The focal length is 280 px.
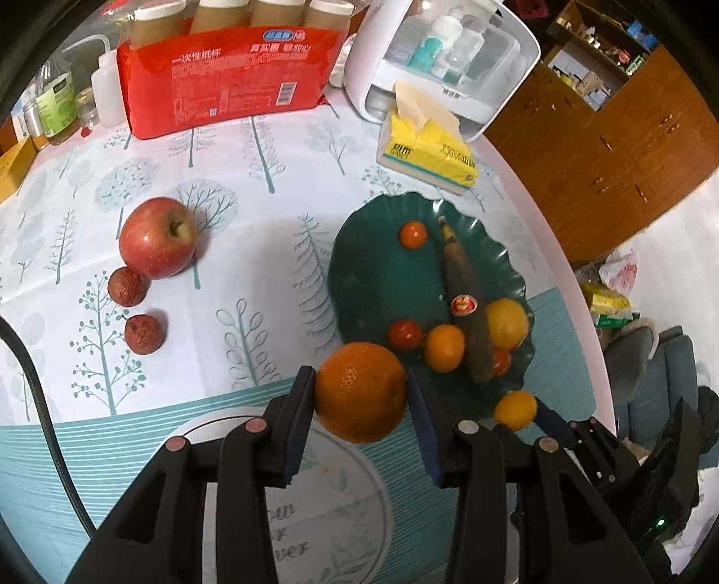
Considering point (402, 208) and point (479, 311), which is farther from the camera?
point (402, 208)

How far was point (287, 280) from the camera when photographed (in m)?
0.229

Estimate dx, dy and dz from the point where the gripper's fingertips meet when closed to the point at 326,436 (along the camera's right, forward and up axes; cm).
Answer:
(-2.3, 6.1, -6.5)

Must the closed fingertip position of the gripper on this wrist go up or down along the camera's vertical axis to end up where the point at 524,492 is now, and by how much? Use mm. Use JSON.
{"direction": "down", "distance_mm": 19}

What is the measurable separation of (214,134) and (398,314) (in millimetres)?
311

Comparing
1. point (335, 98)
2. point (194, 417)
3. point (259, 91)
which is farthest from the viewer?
point (335, 98)

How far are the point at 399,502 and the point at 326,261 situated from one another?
0.732ft

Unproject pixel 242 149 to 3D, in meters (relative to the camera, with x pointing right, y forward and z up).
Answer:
(-0.136, 0.268, 0.183)

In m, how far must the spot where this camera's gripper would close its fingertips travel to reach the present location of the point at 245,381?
0.103

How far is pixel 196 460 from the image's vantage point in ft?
0.203

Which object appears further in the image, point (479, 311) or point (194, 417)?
point (479, 311)

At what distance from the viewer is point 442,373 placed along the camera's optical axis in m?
0.231

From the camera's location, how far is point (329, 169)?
29.6 centimetres

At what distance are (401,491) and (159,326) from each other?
0.760ft

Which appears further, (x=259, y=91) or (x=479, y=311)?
(x=259, y=91)

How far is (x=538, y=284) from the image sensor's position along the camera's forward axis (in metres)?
0.353

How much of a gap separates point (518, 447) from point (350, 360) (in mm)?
69

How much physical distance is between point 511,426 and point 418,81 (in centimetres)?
40.9

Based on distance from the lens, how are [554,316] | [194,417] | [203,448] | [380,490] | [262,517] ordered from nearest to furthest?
[262,517] → [203,448] → [194,417] → [380,490] → [554,316]

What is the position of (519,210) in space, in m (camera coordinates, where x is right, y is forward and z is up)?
(0.292, 0.419, 0.172)

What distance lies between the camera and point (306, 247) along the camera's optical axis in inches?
9.71

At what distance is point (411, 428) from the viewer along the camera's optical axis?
0.215 m

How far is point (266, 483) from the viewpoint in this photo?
0.203 ft

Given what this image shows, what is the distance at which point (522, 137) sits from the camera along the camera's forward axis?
1.376 metres

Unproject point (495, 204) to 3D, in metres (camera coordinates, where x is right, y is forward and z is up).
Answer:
(0.225, 0.391, 0.165)

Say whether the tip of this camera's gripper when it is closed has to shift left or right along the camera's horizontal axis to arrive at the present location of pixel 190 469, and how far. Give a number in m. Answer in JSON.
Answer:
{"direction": "left", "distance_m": 0.047}

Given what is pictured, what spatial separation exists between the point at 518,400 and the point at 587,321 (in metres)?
0.383
